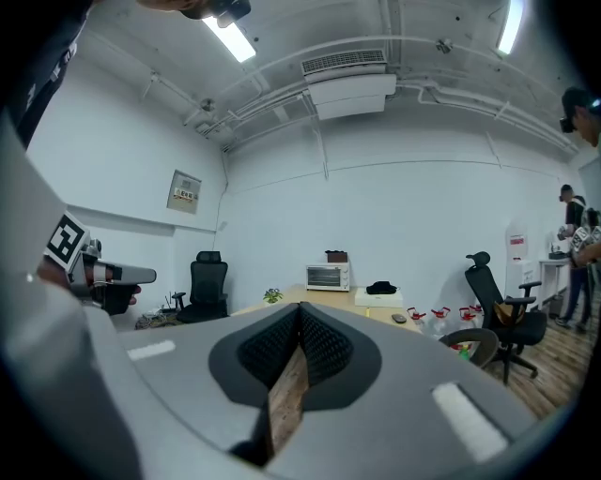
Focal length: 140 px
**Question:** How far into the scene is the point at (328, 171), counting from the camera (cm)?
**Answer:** About 165.5 cm.

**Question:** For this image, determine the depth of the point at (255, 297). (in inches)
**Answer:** About 70.8 in.

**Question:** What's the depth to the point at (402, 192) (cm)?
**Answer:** About 132.1 cm.

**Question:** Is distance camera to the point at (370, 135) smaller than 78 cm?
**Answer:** No.

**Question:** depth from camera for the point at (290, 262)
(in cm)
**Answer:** About 168.0 cm.

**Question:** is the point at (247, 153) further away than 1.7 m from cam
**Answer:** Yes.

